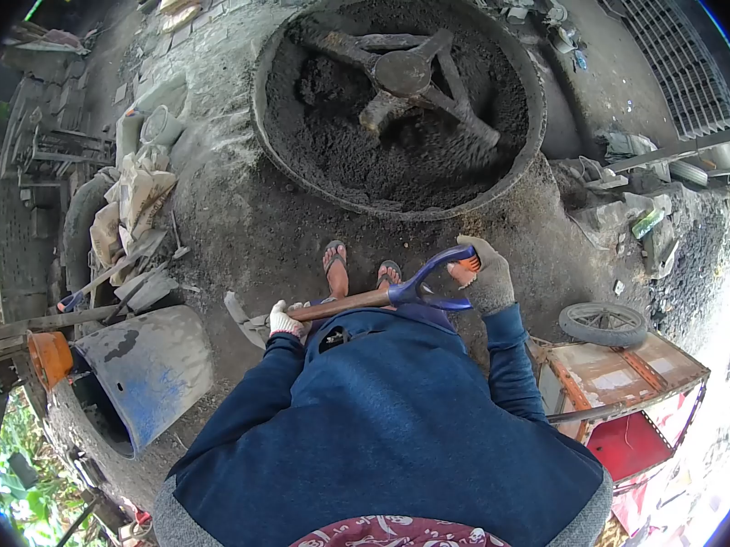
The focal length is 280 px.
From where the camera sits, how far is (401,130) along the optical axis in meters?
1.398

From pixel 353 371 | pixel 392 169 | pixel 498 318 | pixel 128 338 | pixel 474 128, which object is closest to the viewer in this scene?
pixel 353 371

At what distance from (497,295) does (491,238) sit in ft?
3.295

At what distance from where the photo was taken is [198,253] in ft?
4.745

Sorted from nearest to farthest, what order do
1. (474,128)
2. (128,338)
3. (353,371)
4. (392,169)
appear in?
(353,371), (128,338), (474,128), (392,169)

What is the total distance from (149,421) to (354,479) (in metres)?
1.181

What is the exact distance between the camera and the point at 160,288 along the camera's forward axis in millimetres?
1387

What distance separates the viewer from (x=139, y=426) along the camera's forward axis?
721 millimetres

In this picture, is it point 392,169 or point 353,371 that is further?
point 392,169

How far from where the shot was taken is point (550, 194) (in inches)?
48.89

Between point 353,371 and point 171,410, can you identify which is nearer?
point 353,371

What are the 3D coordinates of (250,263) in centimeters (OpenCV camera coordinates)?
(-58.9, -5.3, 137.0)

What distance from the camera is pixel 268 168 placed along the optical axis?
4.393ft

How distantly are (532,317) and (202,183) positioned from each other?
2.010 metres

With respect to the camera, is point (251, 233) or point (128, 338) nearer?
point (128, 338)

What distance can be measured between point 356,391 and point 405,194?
1.275 metres

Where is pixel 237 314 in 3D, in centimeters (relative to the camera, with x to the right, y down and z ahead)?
(-39.8, 12.7, 80.9)

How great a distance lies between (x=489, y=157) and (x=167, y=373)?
1849mm

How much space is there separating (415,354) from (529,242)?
1207mm

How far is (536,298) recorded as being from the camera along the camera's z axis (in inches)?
50.09

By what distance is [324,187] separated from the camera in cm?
127.4

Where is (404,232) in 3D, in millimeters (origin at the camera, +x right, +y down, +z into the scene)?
(186, -190, 1303)

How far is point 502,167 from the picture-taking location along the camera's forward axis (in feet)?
4.051
